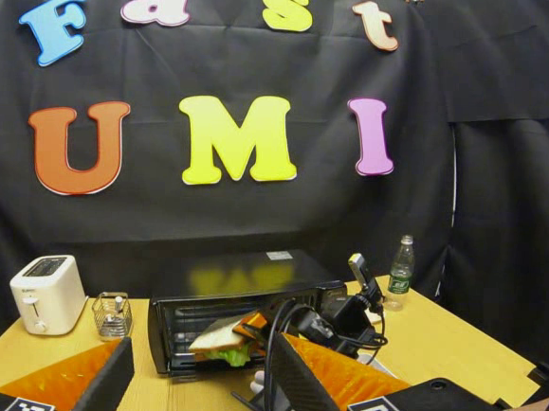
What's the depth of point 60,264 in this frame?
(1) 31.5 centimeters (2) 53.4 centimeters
(2) 53.4 centimeters
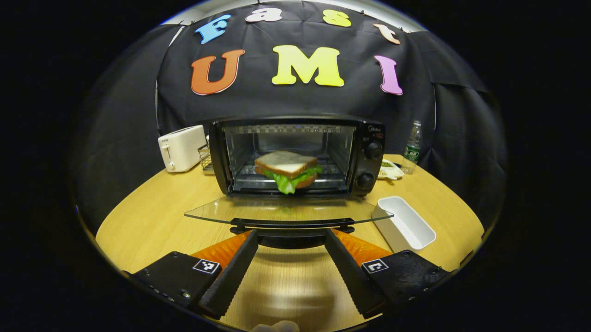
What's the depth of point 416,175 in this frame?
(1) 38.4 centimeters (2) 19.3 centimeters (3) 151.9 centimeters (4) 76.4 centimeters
(1) 38.4 centimeters
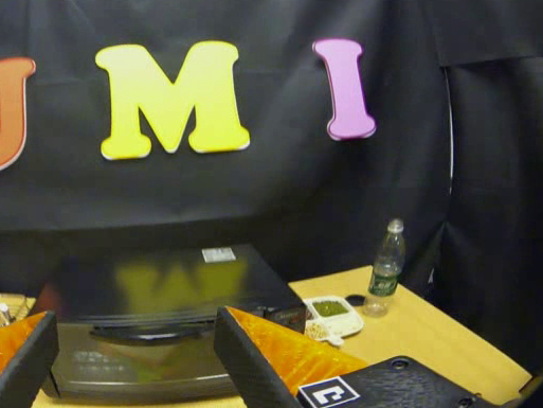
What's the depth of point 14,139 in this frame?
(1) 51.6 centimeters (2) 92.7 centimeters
(1) 51.6 centimeters
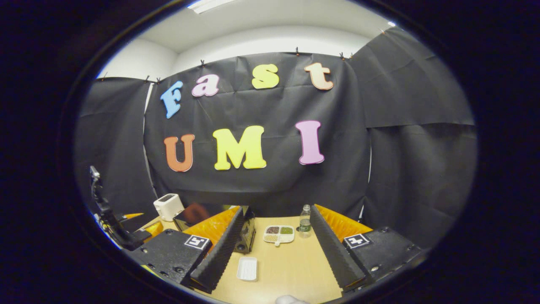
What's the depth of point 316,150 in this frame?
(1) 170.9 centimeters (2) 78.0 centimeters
(2) 78.0 centimeters
